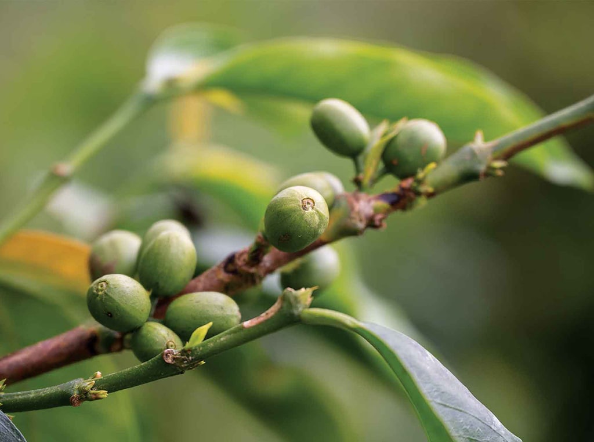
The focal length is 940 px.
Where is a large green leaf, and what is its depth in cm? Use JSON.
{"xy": [389, 91], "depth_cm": 23.0}
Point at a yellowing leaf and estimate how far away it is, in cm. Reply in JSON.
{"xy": [223, 177], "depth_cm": 29.1}
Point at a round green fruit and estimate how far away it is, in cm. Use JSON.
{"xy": [202, 314], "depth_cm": 16.5}
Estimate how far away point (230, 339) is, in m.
0.153
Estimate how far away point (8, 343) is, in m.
0.220
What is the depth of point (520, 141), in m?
0.180
